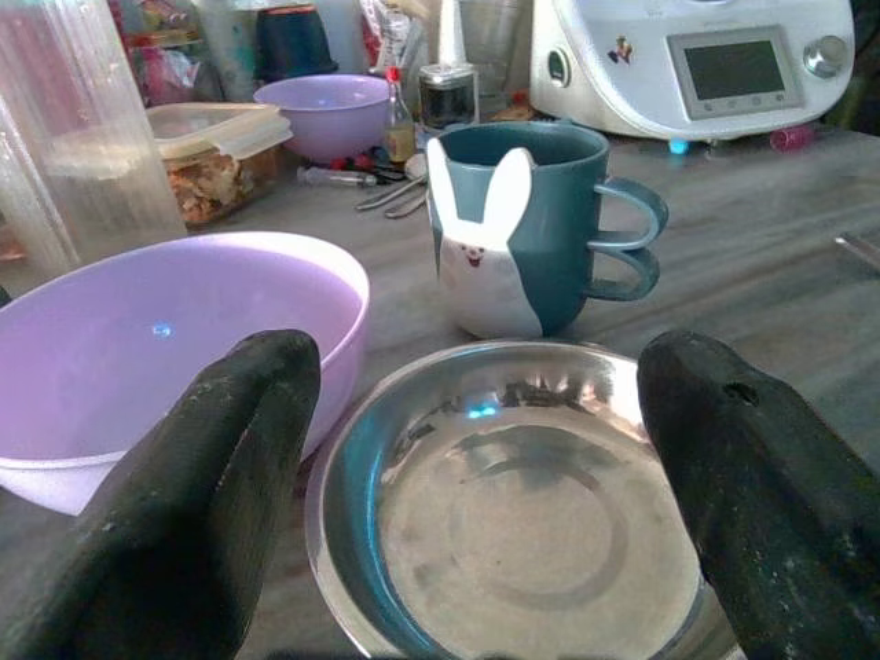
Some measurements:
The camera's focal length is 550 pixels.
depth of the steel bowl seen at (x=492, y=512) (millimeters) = 190
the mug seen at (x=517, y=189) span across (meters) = 0.099
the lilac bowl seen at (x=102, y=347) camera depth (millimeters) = 224
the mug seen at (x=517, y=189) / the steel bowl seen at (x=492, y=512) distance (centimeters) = 12.2
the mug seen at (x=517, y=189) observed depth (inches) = 8.6
